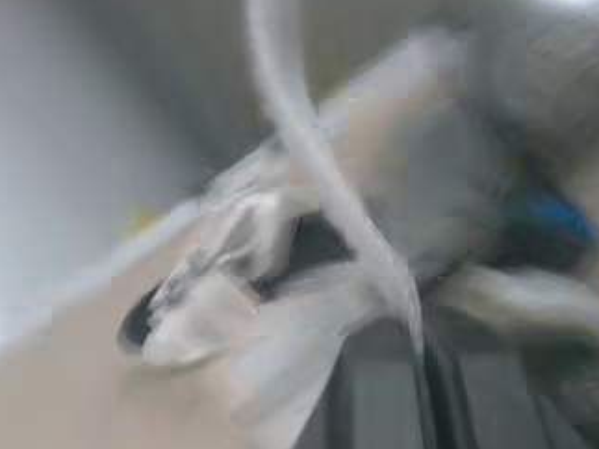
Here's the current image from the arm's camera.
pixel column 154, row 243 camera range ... 77.0 cm
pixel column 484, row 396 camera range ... 6.9 cm
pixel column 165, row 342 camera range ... 51.6 cm
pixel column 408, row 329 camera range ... 8.3 cm
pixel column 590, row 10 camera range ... 20.4 cm
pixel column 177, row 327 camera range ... 51.9 cm
